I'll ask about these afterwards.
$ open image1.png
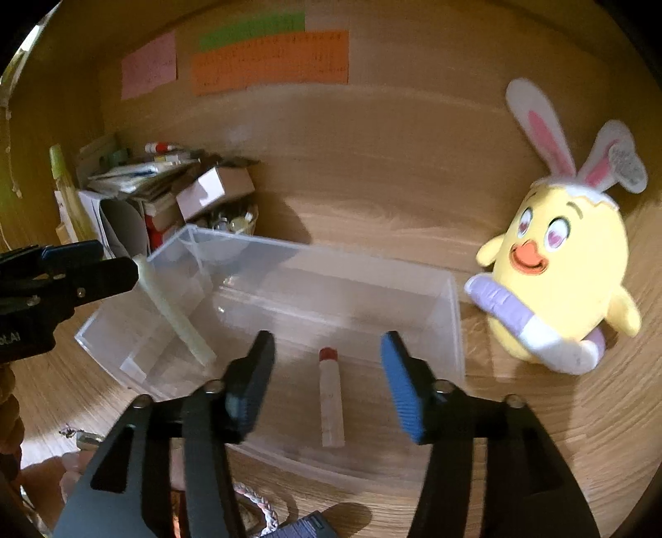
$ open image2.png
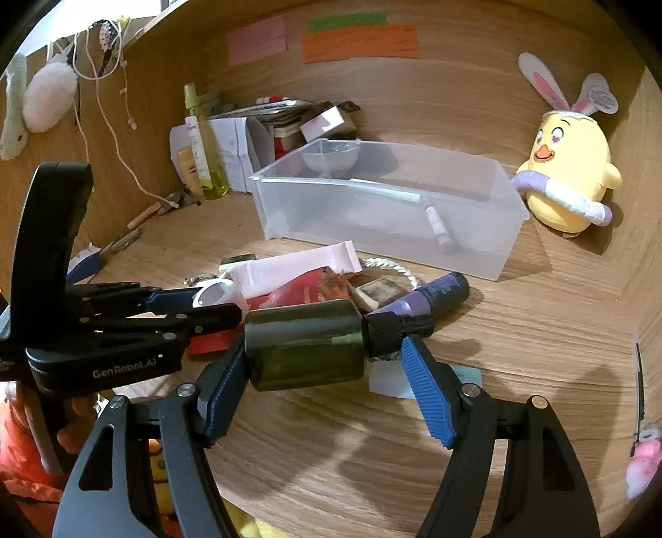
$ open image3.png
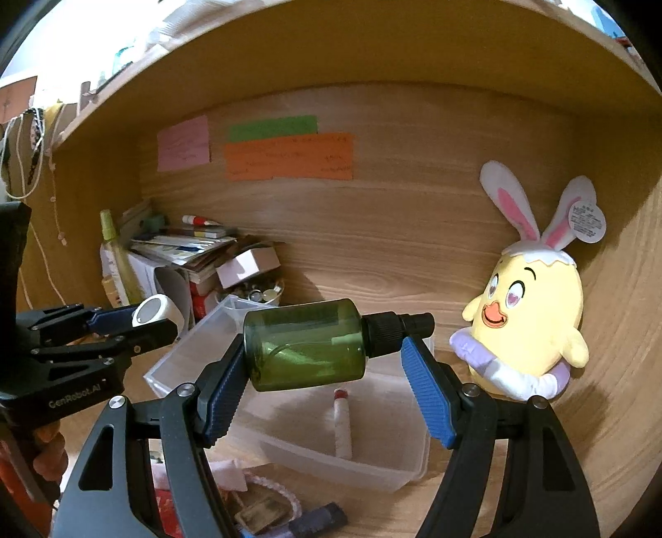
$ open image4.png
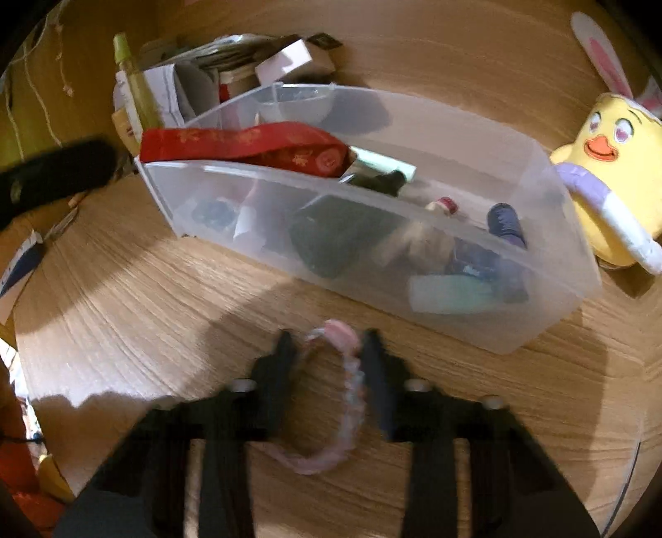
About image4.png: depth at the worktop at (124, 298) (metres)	0.15
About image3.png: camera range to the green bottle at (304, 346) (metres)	0.10
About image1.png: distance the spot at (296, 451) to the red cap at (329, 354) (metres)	0.08
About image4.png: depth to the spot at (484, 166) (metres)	0.18
